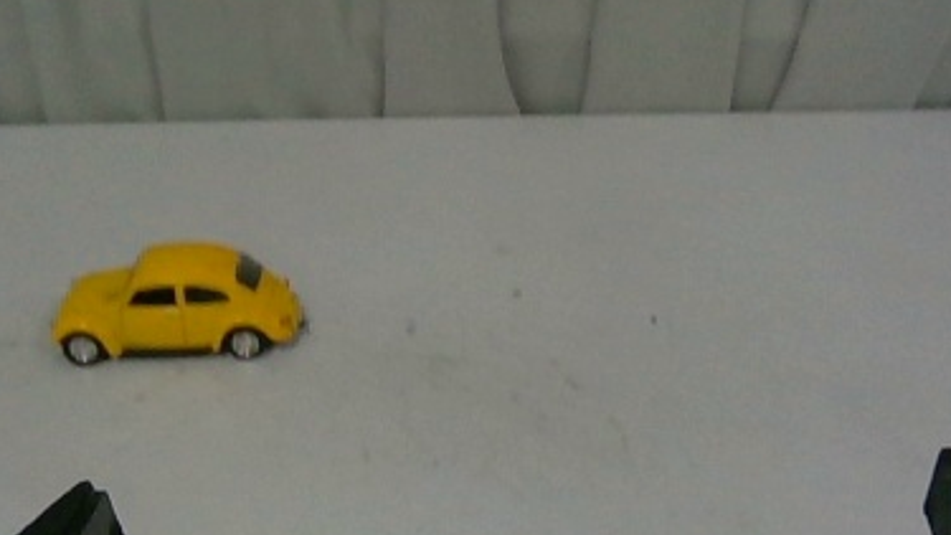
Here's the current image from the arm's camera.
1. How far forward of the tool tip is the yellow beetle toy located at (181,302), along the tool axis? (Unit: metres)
About 0.320 m
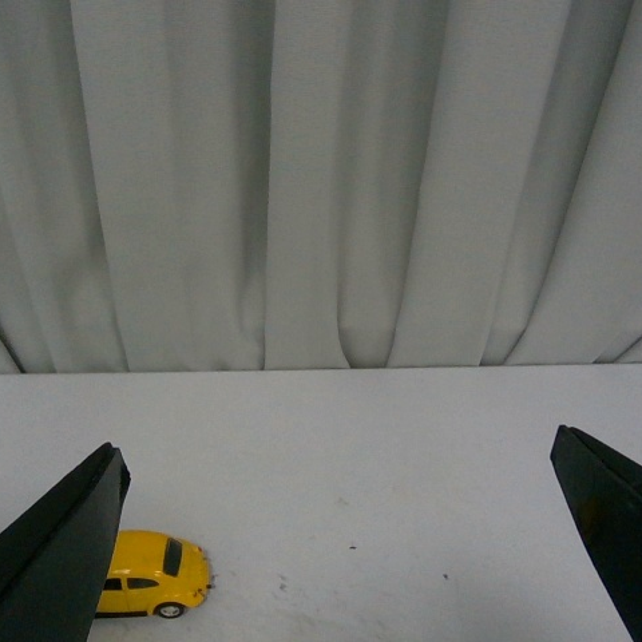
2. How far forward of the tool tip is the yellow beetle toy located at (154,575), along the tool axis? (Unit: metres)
About 0.128 m
